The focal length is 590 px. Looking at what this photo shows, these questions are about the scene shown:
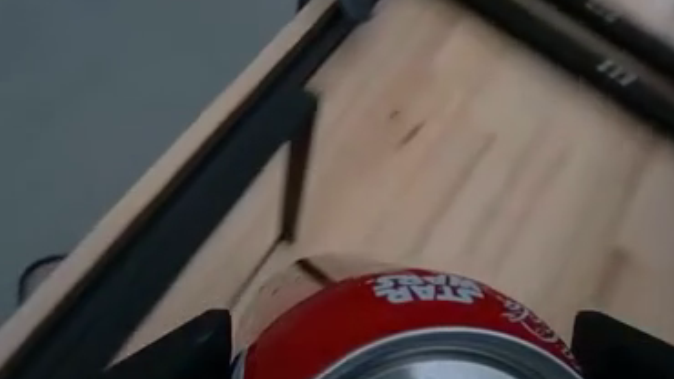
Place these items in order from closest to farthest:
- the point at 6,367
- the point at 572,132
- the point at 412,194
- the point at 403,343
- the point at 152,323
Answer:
1. the point at 403,343
2. the point at 6,367
3. the point at 152,323
4. the point at 412,194
5. the point at 572,132

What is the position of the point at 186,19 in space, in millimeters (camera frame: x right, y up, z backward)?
(-381, 429, -1547)

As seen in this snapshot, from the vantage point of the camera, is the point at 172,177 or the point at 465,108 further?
the point at 465,108

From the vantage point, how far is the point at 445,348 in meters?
0.078

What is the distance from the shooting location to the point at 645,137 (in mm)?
469

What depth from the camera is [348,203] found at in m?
0.397

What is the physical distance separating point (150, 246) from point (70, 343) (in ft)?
0.224

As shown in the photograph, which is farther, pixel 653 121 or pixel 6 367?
pixel 653 121

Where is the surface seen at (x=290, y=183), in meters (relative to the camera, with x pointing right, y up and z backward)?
(-0.021, 0.002, -0.275)

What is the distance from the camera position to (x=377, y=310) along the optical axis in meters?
0.084

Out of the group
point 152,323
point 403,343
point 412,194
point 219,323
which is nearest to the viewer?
point 403,343

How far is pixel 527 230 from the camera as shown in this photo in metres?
0.407

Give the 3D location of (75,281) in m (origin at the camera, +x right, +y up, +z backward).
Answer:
(-0.147, -0.052, -0.330)

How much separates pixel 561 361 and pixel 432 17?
17.32 inches

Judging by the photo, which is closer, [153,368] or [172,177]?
[153,368]

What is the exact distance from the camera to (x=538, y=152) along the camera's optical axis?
1.443 feet

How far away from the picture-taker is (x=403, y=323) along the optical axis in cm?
8.0

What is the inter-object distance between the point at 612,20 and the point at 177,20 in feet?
4.093

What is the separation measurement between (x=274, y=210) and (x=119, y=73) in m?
1.181

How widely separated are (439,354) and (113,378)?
0.043 metres

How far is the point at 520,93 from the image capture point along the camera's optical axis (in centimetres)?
46.4

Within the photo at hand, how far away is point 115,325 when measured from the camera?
0.323 meters
